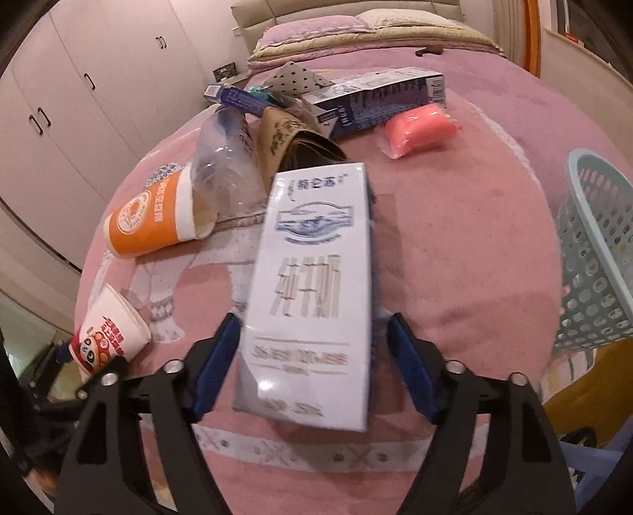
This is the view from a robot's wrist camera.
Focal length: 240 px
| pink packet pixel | x=419, y=129 |
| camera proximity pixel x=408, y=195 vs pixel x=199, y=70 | pixel x=408, y=195 |
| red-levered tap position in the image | not in frame |
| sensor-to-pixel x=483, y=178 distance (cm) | 15 |
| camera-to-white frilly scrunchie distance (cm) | white frilly scrunchie not visible |
